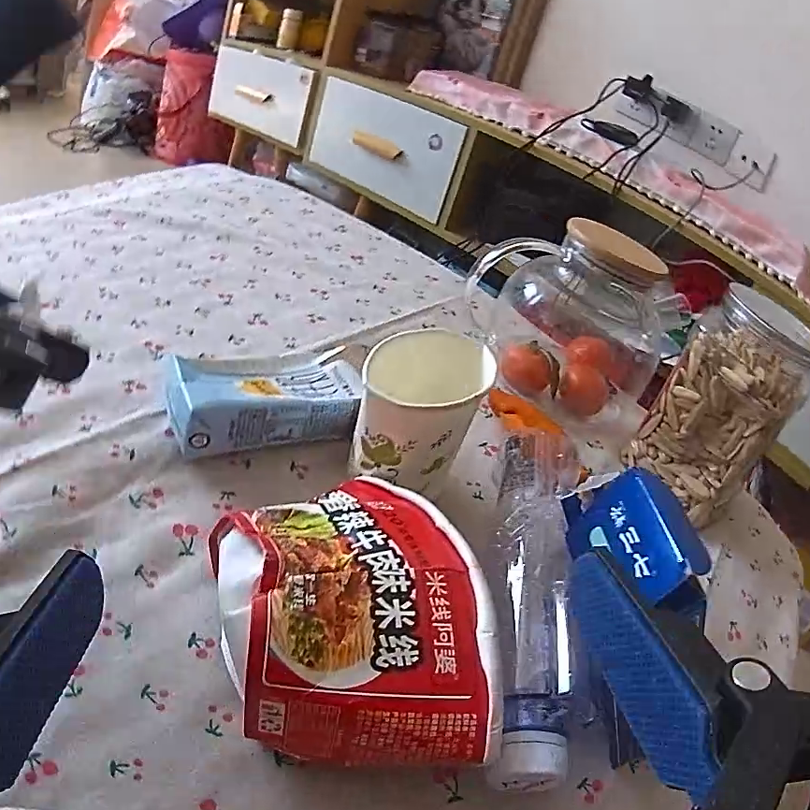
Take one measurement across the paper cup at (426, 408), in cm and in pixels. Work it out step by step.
Physical size ≈ 5.3 cm
Opposite edges: (362, 391), (472, 421)
Size in pixels = √((472 − 362)² + (421 − 391)²) = 114 px
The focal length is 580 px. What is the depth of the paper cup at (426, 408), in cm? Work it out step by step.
Depth = focal length × physical size ÷ size in pixels = 580 × 5.3 ÷ 114 = 27.0 cm
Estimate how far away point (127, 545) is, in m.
0.246
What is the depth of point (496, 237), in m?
1.001
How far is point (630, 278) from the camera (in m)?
0.355
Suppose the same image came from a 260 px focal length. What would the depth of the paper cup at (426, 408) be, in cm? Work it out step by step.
Depth = focal length × physical size ÷ size in pixels = 260 × 5.3 ÷ 114 = 12.1 cm
